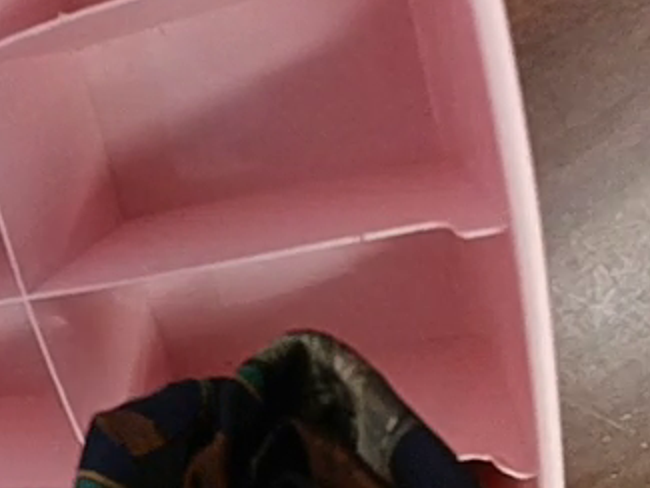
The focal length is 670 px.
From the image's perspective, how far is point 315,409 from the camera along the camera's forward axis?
0.094 m

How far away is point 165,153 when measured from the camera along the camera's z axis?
8.03 inches

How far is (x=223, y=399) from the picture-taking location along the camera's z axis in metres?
0.090

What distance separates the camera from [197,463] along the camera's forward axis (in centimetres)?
7.9

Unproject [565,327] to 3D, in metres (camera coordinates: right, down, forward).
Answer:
(0.080, 0.028, 0.214)

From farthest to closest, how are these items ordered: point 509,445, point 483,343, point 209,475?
point 483,343 → point 509,445 → point 209,475

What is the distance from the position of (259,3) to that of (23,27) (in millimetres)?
68

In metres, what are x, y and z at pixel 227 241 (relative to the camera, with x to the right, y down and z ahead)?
(-0.024, -0.001, 0.161)

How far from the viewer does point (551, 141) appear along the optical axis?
0.195m

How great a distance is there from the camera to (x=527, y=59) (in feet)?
0.617

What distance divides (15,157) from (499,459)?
13.9 cm

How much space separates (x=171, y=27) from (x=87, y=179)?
52 millimetres

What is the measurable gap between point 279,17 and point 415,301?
0.316ft

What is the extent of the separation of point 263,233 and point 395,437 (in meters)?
0.084

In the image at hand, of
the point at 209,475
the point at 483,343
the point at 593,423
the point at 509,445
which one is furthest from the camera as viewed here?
the point at 593,423

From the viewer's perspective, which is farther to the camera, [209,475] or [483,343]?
[483,343]

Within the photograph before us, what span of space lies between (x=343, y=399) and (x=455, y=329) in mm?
124

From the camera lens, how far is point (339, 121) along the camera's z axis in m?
0.195

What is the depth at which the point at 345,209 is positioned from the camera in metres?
0.166

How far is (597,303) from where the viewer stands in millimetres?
210

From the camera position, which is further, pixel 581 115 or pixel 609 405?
pixel 609 405

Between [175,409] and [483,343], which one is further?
[483,343]

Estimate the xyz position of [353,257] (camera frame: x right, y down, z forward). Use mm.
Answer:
(9, 4, 208)
